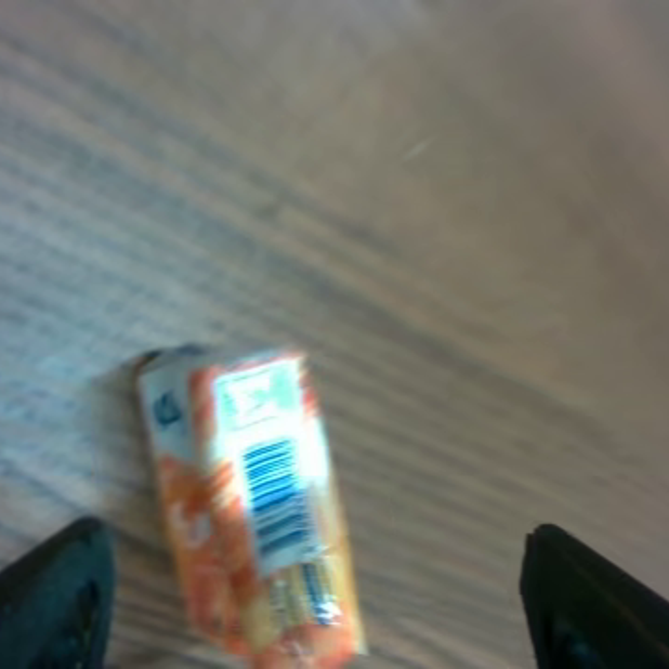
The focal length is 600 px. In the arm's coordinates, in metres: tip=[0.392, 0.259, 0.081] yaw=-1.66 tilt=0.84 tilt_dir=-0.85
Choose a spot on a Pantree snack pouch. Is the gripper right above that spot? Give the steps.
Pantree snack pouch: at (231, 411)
Where the gripper would land: (207, 518)
Error right in the image ≈ 0.002 m
Error up in the image ≈ 0.022 m
Image right, in the arm's axes = (cos(yaw), sin(yaw)) = (cos(-1.66), sin(-1.66)) = (-0.089, -0.996)
Image up, in the arm's axes = (-sin(yaw), cos(yaw)) = (0.996, -0.089)
Move = error right * image right + error up * image up = 0.002 * (-0.089, -0.996) + 0.022 * (0.996, -0.089) = (0.022, -0.004) m
New position = tip + move = (0.392, 0.259) + (0.022, -0.004) = (0.414, 0.255) m
Length of the move = sqrt(0.022^2 + (-0.004)^2) = 0.022 m
Lined up (within 0.02 m)? 0.022 >= 0.02, so no
